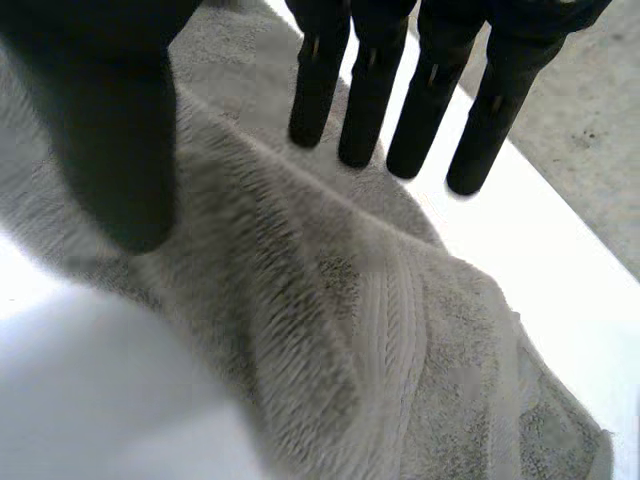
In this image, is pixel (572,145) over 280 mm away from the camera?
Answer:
yes
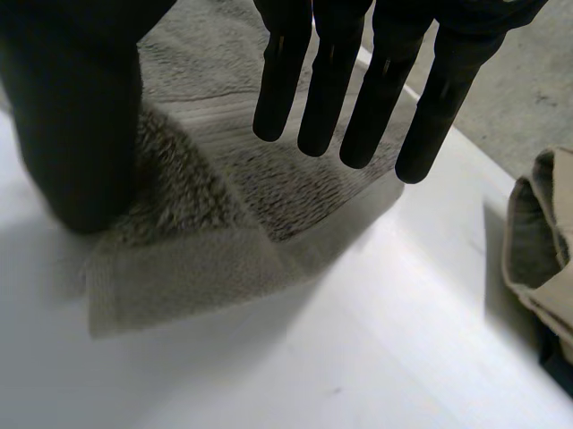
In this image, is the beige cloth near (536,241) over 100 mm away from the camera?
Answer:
yes
